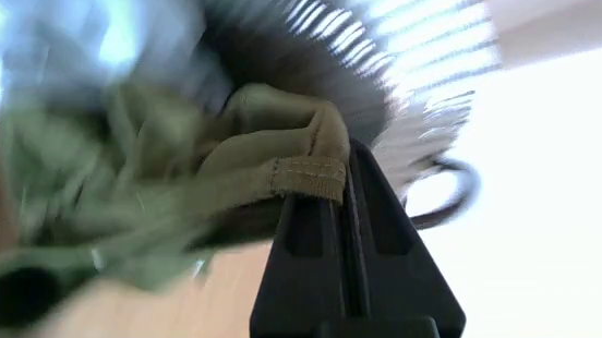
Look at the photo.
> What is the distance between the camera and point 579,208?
23.0 inches
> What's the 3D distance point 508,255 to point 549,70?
14.5 inches
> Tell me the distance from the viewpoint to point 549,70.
26.6 inches
